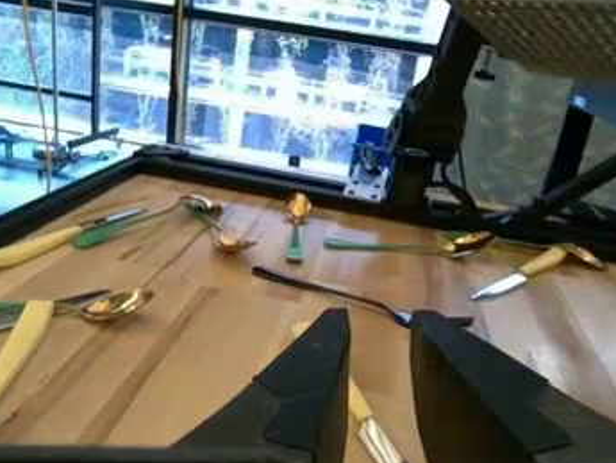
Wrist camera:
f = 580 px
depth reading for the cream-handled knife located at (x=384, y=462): 0.343 metres
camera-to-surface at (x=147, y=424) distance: 0.351 metres
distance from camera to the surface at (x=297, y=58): 3.370 metres
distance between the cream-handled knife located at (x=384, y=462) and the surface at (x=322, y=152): 3.228 metres
